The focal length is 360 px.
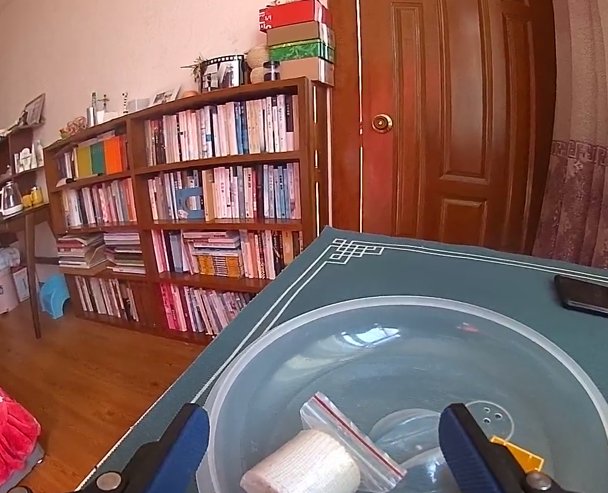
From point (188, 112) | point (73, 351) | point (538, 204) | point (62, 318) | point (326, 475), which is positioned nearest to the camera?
point (326, 475)

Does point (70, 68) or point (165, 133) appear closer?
point (165, 133)

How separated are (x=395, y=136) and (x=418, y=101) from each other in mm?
158

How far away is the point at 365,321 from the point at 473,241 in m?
1.127

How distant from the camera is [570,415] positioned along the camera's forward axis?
145 mm

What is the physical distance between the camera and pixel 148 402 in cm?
116.0

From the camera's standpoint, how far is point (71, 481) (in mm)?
765

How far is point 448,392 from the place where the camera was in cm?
19.7

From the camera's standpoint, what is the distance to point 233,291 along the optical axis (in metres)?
1.429

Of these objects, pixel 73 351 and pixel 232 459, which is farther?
pixel 73 351

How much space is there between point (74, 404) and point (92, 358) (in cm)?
33.9

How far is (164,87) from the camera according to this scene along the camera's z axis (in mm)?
1445

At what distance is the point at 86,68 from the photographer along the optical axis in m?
1.584

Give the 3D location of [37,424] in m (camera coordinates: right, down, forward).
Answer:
(-0.864, 0.503, 0.779)

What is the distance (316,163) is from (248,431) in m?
1.119

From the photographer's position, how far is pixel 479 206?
3.832 ft

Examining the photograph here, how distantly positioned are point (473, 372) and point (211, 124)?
4.290 ft

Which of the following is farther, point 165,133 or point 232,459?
point 165,133

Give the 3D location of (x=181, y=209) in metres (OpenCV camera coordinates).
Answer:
(-0.513, -0.167, 1.430)

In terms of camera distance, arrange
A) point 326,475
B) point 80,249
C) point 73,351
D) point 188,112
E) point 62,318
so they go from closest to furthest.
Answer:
point 326,475 < point 188,112 < point 73,351 < point 80,249 < point 62,318

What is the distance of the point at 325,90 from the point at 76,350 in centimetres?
166.3

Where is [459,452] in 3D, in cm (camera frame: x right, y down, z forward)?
(4.4, 5.7, 8.0)

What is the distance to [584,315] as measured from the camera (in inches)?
11.00
